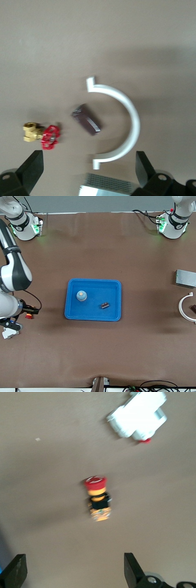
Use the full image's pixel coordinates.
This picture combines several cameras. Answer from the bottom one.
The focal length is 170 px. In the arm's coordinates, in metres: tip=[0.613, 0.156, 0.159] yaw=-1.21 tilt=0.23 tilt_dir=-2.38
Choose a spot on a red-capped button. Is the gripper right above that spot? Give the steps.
Red-capped button: at (97, 498)
Where the gripper would land: (71, 500)
Gap right in the picture ≈ 0.045 m
Gap up in the picture ≈ 0.011 m
Picture right, in the arm's axes = (cos(yaw), sin(yaw)) = (cos(-1.21), sin(-1.21)) = (0.353, -0.936)
Picture up, in the arm's axes = (-sin(yaw), cos(yaw)) = (0.936, 0.353)
Move = gap right * picture right + gap up * picture up = 0.045 * (0.353, -0.936) + 0.011 * (0.936, 0.353) = (0.026, -0.038) m
Goal = tip + move = (0.613, 0.156) + (0.026, -0.038) = (0.639, 0.118) m
Length of the move = sqrt(0.026^2 + (-0.038)^2) = 0.046 m
Lined up (within 0.02 m)? 0.046 >= 0.02, so no
